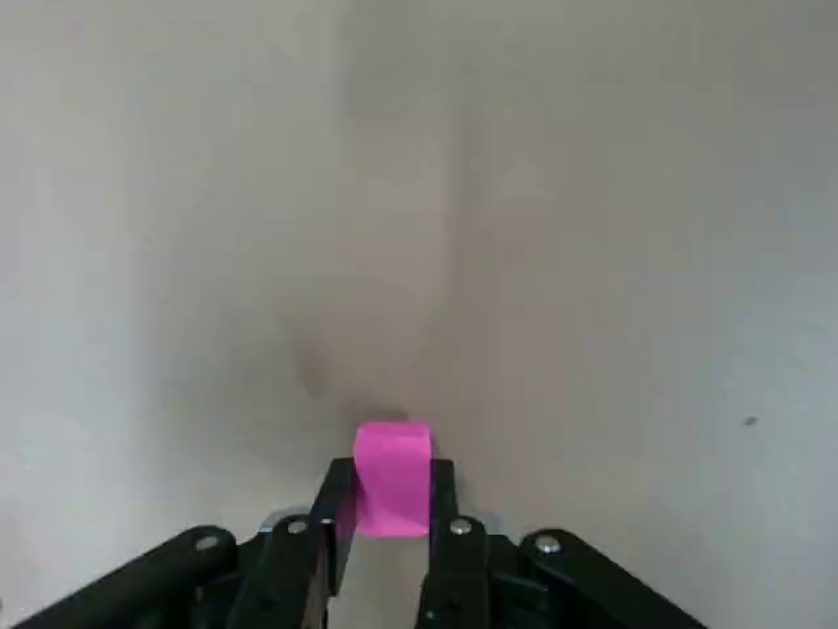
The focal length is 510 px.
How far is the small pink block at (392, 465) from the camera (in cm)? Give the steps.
Actual span ≈ 3.4 cm
Edges: (392, 423), (392, 536)
Apparent span = 536 − 423 = 113 px
Distance = focal length × actual span ÷ apparent span = 510 × 3.4 ÷ 113 = 15.3 cm
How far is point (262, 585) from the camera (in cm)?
8.2
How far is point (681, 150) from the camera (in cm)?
16.3
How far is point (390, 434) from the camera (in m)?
0.153
